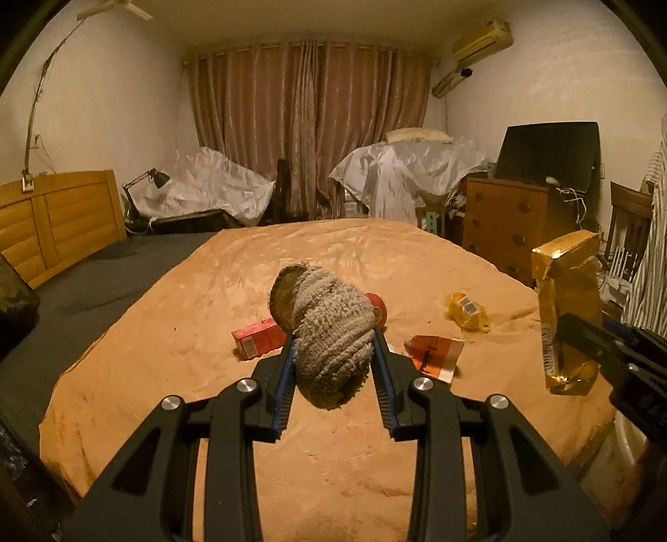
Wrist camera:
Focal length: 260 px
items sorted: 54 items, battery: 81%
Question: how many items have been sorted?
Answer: 54 items

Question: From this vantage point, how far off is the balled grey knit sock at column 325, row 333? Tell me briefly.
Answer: I'd estimate 4.0 in.

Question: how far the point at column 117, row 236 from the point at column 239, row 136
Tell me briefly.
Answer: Around 62.0 in, point to point.

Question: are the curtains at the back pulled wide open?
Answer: no, they're drawn shut

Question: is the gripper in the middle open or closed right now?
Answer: it's partly open, with its jaws on either side of a knitted bundle.

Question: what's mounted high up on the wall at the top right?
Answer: an air conditioner

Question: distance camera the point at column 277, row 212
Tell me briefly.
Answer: About 88.7 in from the camera.

